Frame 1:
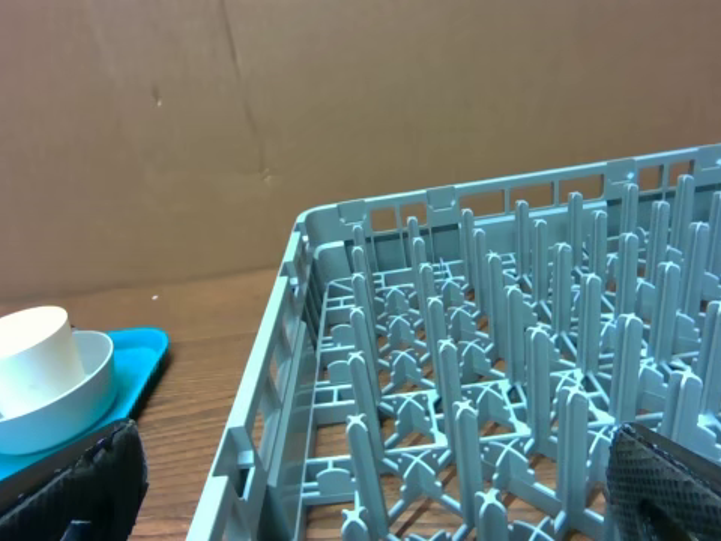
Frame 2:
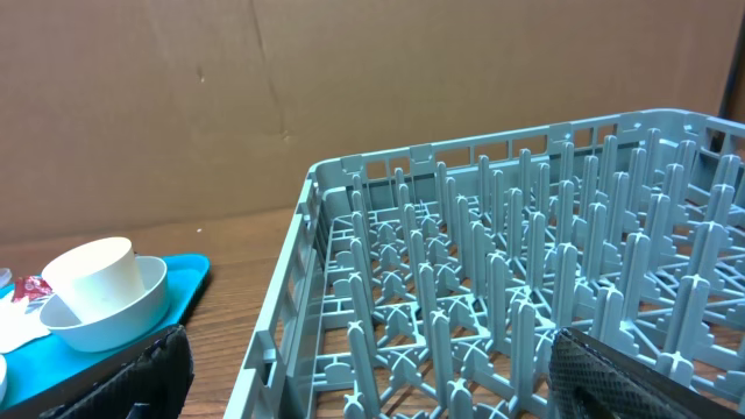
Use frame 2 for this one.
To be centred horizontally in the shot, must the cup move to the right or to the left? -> Right
